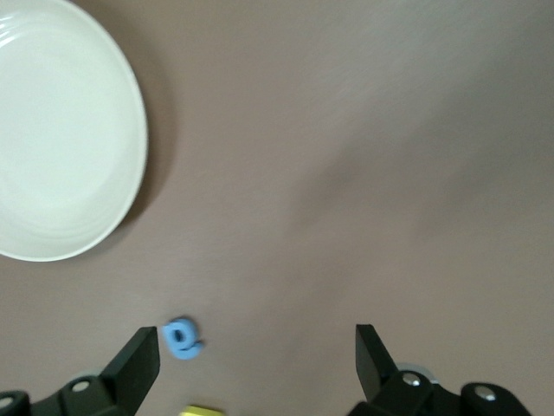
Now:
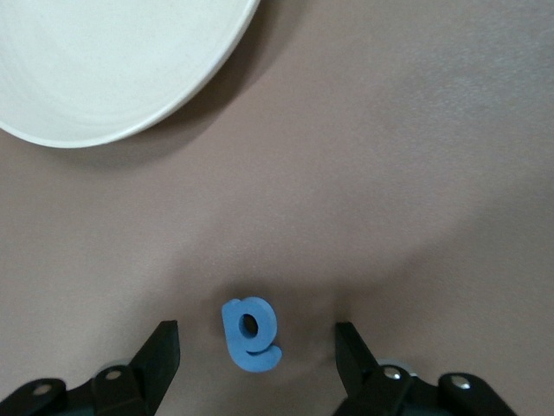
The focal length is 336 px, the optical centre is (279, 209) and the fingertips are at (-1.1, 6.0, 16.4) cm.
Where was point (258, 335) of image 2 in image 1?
[185, 339]
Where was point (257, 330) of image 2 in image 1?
[185, 336]
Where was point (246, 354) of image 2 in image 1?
[180, 351]
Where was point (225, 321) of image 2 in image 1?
[164, 335]
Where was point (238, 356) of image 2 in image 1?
[176, 352]
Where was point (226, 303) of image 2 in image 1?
[164, 326]
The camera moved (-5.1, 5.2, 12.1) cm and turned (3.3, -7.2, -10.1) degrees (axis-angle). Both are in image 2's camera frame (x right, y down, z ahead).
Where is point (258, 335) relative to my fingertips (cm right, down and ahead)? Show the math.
Same point in image 1: (185, 339)
Lens distortion: small
Without the rotation = (185, 339) rotated by (-3.3, 7.2, 10.1) degrees = (205, 342)
Shift in x = 205 − 258 = -53 px
Pixels from centre = 205 − 279 = -74 px
Depth = (focal length × move right − pixels from centre × move ahead) ÷ shift = (336 × (-5.1) − (-74) × 12.1) ÷ (-53) = (-1713.6 − (-895.4)) ÷ (-53) = -818.2 ÷ (-53) = 15.4 cm
Right of the camera = (x − centre x) × depth ÷ focal length = (258 − 279) × 15.4 ÷ 336 = -1.0 cm
Down from the camera = (y − centre y) × depth ÷ focal length = (335 − 209) × 15.4 ÷ 336 = 5.8 cm
Offset = (right, down, depth) − fingertips = (-1.0, 5.8, 15.4) − (-1.1, 6.0, 16.4) = (0.1, -0.2, -1.0) cm
Between the fingers? yes
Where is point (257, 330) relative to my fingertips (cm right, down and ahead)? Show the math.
Same point in image 1: (185, 336)
Lens distortion: small
Without the rotation = (185, 336) rotated by (-3.3, 7.2, 10.1) degrees = (205, 339)
Shift in x = 205 − 257 = -52 px
Pixels from centre = 205 − 279 = -74 px
Depth = (focal length × move right − pixels from centre × move ahead) ÷ shift = (336 × (-5.1) − (-74) × 12.1) ÷ (-52) = (-1713.6 − (-895.4)) ÷ (-52) = -818.2 ÷ (-52) = 15.7 cm
Right of the camera = (x − centre x) × depth ÷ focal length = (257 − 279) × 15.7 ÷ 336 = -1.0 cm
Down from the camera = (y − centre y) × depth ÷ focal length = (330 − 209) × 15.7 ÷ 336 = 5.7 cm
Offset = (right, down, depth) − fingertips = (-1.0, 5.7, 15.7) − (-1.1, 6.0, 16.4) = (0.1, -0.3, -0.7) cm
Between the fingers? yes
